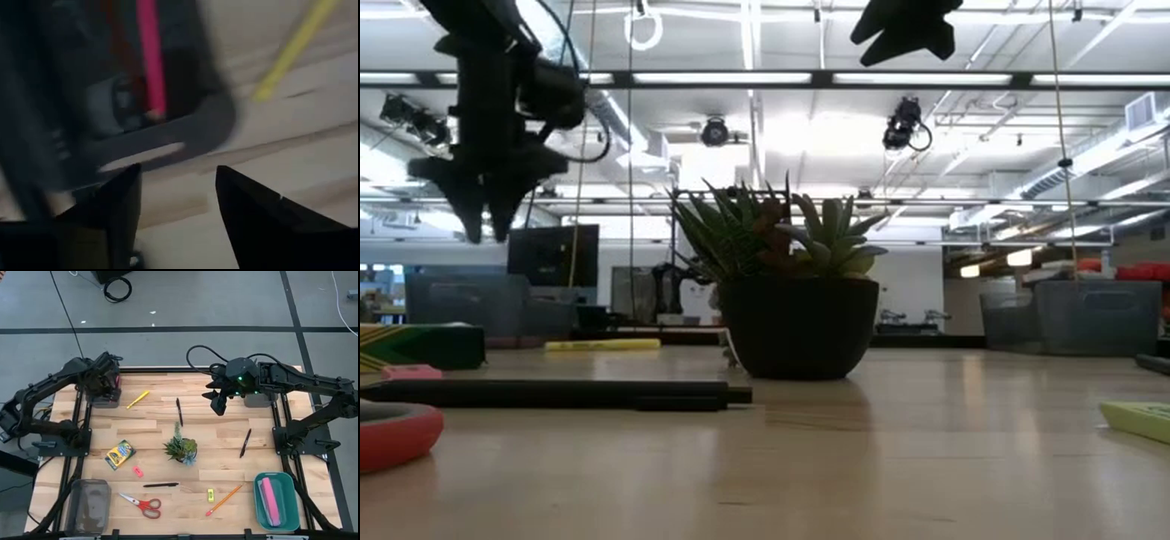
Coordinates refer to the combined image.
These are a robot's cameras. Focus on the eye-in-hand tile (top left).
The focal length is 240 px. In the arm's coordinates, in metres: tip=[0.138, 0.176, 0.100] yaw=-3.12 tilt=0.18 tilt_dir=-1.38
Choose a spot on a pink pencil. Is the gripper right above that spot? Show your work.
Pink pencil: pixel (150, 60)
Where the gripper would land: (176, 136)
Error right in the picture ~ -0.024 m
Error up in the picture ~ 0.067 m
Picture right, in the arm's axes = (cos(yaw), sin(yaw)) = (cos(-3.12), sin(-3.12)) = (-1.000, -0.022)
Picture up, in the arm's axes = (-sin(yaw), cos(yaw)) = (0.022, -1.000)
Move = error right * picture right + error up * picture up = -0.024 * (-1.000, -0.022) + 0.067 * (0.022, -1.000) = (0.025, -0.066) m
New position = tip + move = (0.138, 0.176) + (0.025, -0.066) = (0.163, 0.110) m
Distance to move = sqrt(0.025**2 + (-0.066)**2) = 0.071 m
Lined up (within 0.02 m)? 0.071 >= 0.02, so no
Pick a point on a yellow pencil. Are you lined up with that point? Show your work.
Yellow pencil: pixel (295, 48)
Where the gripper would land: (176, 136)
Error right in the picture ~ 0.098 m
Error up in the picture ~ 0.075 m
Picture right, in the arm's axes = (cos(yaw), sin(yaw)) = (cos(-3.12), sin(-3.12)) = (-1.000, -0.022)
Picture up, in the arm's axes = (-sin(yaw), cos(yaw)) = (0.022, -1.000)
Move = error right * picture right + error up * picture up = 0.098 * (-1.000, -0.022) + 0.075 * (0.022, -1.000) = (-0.096, -0.077) m
New position = tip + move = (0.138, 0.176) + (-0.096, -0.077) = (0.042, 0.099) m
Distance to move = sqrt((-0.096)**2 + (-0.077)**2) = 0.123 m
Lined up (within 0.02 m)? 0.123 >= 0.02, so no
